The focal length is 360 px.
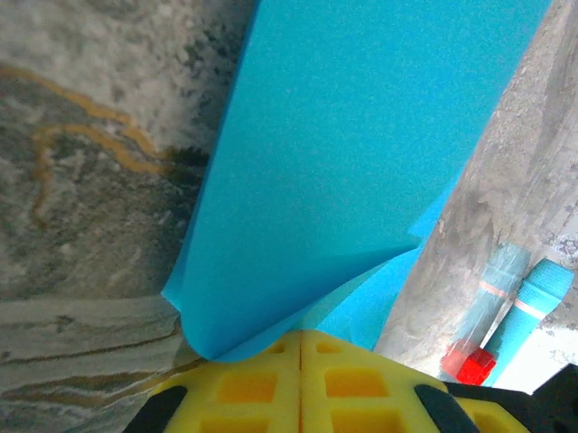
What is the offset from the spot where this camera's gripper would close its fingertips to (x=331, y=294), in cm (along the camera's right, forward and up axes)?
(0.9, 0.3, 1.4)

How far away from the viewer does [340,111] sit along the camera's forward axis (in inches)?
2.66

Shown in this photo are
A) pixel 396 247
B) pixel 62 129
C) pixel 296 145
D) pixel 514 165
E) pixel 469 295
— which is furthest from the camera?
pixel 469 295

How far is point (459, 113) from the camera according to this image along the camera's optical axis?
0.105 m

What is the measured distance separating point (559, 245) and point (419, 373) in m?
0.666

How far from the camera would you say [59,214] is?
41mm

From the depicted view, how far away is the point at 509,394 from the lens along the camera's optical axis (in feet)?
0.407

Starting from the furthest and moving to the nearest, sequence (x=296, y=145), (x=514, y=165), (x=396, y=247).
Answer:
(x=514, y=165) > (x=396, y=247) > (x=296, y=145)

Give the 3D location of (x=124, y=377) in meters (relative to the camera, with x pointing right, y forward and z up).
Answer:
(-0.028, 0.059, -0.027)

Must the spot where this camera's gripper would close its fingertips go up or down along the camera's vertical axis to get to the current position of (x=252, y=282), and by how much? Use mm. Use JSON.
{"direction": "up", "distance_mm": 22}

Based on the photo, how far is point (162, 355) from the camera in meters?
0.063

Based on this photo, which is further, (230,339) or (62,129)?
(230,339)

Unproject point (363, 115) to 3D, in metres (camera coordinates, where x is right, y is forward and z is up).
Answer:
(0.014, 0.073, 0.021)

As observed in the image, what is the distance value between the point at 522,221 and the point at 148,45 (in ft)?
0.962

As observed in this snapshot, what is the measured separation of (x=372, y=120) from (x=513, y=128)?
0.105 m

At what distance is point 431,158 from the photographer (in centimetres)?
10.4

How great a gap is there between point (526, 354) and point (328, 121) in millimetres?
706

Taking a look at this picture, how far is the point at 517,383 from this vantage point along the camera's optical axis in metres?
0.602

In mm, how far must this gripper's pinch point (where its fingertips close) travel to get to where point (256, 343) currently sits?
20

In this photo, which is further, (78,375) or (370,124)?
(370,124)

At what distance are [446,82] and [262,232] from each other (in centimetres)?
6.4

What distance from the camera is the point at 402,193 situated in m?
0.099

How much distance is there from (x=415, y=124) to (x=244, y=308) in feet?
0.200

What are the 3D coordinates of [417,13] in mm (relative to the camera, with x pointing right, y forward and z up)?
(25, 71, 41)

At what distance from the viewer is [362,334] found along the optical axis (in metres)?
0.125

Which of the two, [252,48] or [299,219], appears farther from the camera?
[299,219]

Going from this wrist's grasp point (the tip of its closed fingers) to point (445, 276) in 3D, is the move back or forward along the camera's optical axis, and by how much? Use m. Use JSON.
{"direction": "forward", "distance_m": 0.083}
